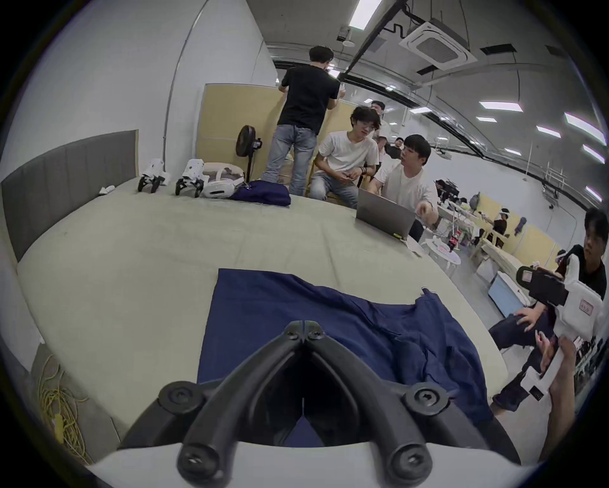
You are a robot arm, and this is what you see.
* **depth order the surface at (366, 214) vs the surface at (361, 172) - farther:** surface at (361, 172)
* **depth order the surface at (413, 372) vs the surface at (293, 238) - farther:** surface at (293, 238)
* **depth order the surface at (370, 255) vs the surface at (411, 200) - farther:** surface at (411, 200)
